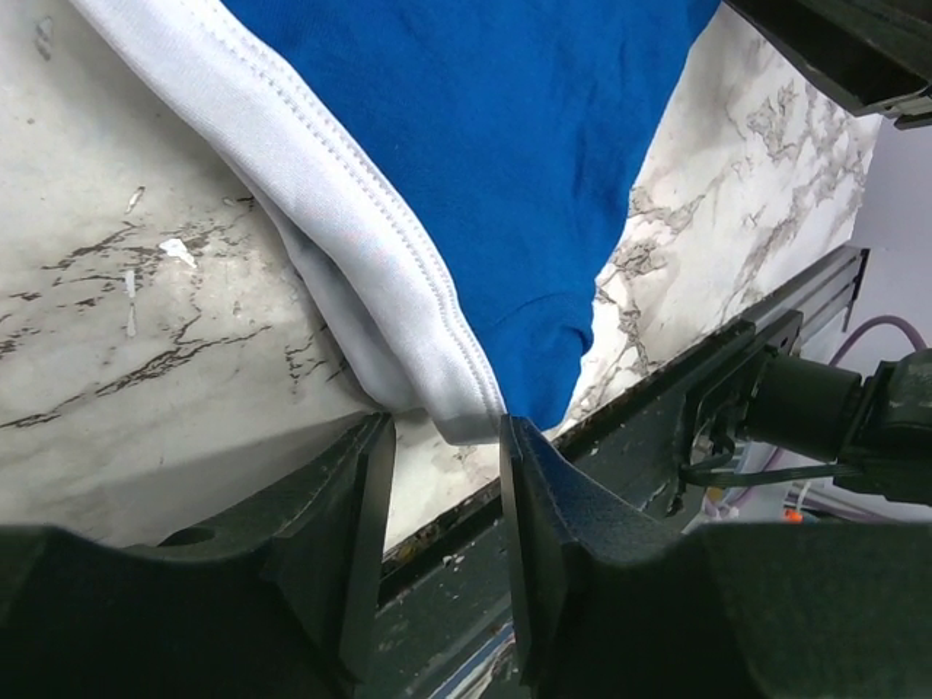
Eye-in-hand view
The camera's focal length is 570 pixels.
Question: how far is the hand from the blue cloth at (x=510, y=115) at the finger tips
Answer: Around 3.2 inches

